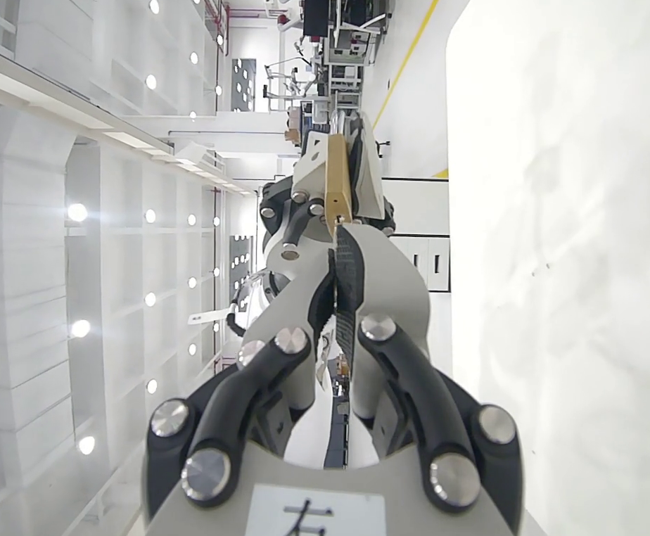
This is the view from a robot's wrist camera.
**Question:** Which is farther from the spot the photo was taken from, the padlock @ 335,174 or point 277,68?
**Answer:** Point 277,68

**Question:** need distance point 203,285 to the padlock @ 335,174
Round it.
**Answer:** 676 centimetres

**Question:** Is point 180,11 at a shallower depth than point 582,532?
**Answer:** No

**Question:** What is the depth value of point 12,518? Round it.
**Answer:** 280 centimetres

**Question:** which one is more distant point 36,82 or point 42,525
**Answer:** Point 42,525

